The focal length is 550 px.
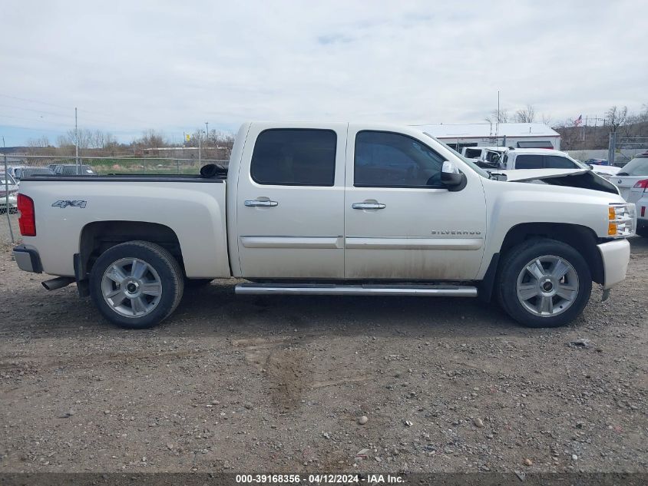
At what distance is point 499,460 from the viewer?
124 inches

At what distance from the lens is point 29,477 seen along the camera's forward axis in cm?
300

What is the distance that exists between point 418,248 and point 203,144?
28596mm

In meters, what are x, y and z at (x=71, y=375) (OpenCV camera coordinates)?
(-1.97, 1.04, 4.32)

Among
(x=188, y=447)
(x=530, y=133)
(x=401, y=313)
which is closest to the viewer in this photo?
(x=188, y=447)

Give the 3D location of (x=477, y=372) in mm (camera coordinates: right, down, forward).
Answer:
(1184, 998, 4263)

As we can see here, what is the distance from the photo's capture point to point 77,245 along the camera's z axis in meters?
5.21

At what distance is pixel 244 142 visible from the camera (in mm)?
5273

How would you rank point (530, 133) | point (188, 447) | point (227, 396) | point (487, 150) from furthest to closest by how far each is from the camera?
1. point (530, 133)
2. point (487, 150)
3. point (227, 396)
4. point (188, 447)

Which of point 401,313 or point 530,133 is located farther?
point 530,133

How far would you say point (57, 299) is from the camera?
6.41 meters

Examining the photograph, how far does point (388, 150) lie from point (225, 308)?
241cm

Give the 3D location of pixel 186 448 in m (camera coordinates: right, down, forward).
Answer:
(-0.81, 1.21, 3.27)

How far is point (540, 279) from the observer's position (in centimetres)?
518

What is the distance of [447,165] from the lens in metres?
4.96

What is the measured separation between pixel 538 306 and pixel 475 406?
1.85 m

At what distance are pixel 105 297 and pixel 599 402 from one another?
425cm

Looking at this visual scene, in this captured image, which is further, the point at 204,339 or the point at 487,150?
the point at 487,150

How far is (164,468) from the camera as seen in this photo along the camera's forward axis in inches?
121

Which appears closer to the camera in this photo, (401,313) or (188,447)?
(188,447)

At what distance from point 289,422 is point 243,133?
113 inches

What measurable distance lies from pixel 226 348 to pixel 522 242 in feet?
9.73

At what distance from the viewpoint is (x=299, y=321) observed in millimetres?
5508
